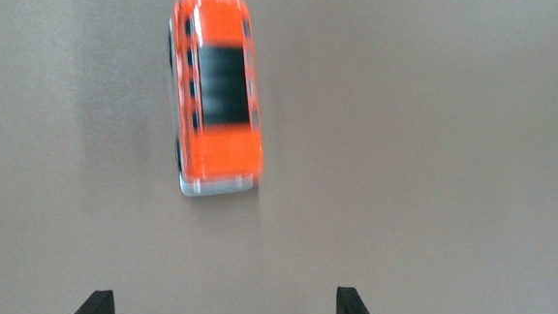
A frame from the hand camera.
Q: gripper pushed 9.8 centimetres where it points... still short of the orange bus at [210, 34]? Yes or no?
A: No
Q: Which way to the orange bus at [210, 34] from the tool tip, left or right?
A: Left
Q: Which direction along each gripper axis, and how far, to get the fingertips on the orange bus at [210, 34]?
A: 1.4 centimetres left, then 12.7 centimetres up, then 6.8 centimetres forward
